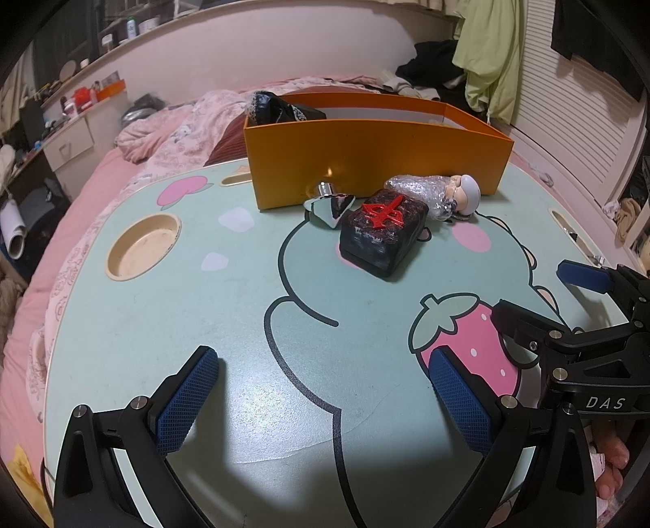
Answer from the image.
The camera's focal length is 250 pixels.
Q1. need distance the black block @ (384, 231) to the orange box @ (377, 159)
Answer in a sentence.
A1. The straight-line distance between the black block @ (384, 231) and the orange box @ (377, 159) is 7.0 cm.

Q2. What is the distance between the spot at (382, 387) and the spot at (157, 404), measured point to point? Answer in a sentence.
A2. Taking depth into account, the spot at (382, 387) and the spot at (157, 404) are 9.3 cm apart.

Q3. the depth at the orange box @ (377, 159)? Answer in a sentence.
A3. The z-distance from the camera to the orange box @ (377, 159) is 16.4 cm.

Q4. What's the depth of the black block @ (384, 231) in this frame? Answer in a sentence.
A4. The camera sees the black block @ (384, 231) at a depth of 13.0 cm.

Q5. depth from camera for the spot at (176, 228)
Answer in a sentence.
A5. The distance from the camera to the spot at (176, 228) is 17.6 cm.

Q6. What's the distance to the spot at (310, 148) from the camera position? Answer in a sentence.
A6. From the lens, the spot at (310, 148) is about 14.8 cm away.

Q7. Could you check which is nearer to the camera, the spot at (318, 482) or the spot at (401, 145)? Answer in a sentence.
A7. The spot at (318, 482) and the spot at (401, 145) differ in depth, and the closer of them is the spot at (318, 482).

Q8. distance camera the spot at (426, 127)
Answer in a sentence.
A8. As far as I can tell, the spot at (426, 127) is 14.6 cm from the camera.

